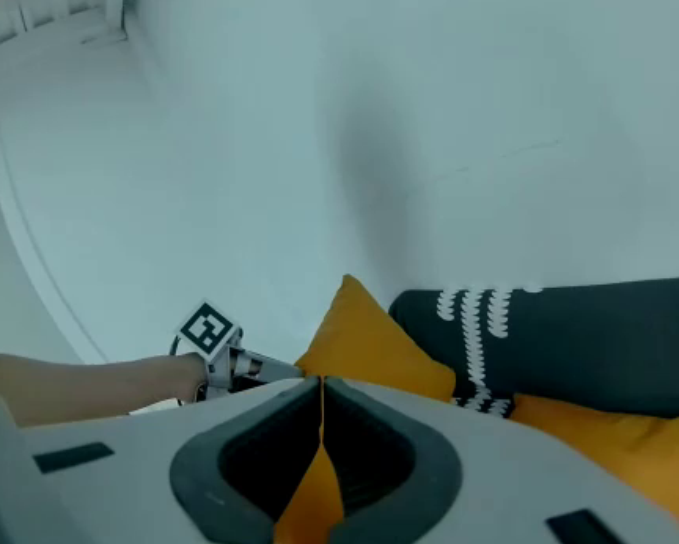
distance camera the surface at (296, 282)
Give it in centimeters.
approximately 109.2 centimetres

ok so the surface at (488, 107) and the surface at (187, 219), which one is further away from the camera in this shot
the surface at (187, 219)

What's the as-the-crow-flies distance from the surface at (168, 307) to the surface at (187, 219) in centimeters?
approximately 45.9 centimetres

